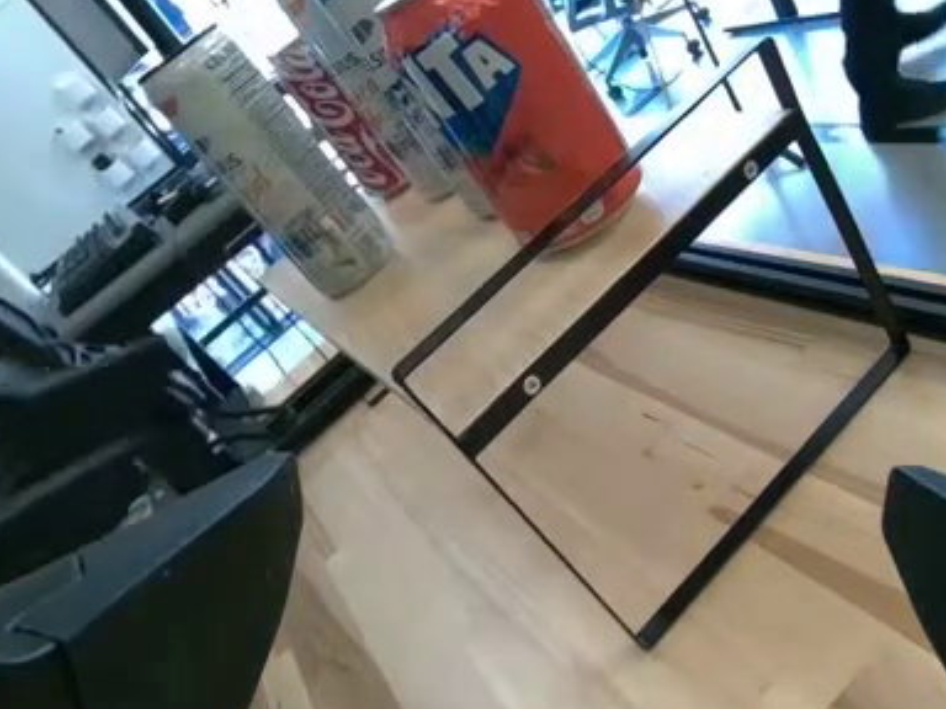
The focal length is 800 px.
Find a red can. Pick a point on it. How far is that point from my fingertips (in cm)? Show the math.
Where the fingertips would meet: at (612, 494), depth ~ 10.9 cm
Red can: at (476, 40), depth ~ 29.4 cm
Forward = object depth - fingertip depth = 29.4 - 10.9 = 18.5 cm
Right of the fingertips ~ -3.2 cm
Down from the fingertips ~ -13.6 cm
Distance = sqrt(forward**2 + right**2 + down**2) = sqrt(18.5**2 + (-3.2)**2 + (-13.6)**2) = 23.2 cm
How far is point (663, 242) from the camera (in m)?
0.326
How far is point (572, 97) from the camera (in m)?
0.315
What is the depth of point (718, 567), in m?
0.374
